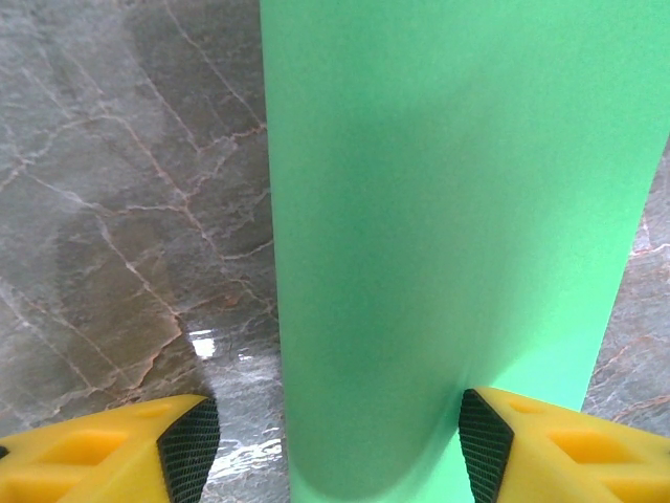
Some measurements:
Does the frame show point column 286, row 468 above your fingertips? no
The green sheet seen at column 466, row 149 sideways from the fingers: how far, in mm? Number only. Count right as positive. +25
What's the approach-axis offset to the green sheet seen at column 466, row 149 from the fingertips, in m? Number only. 0.01
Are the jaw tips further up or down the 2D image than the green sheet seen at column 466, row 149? down
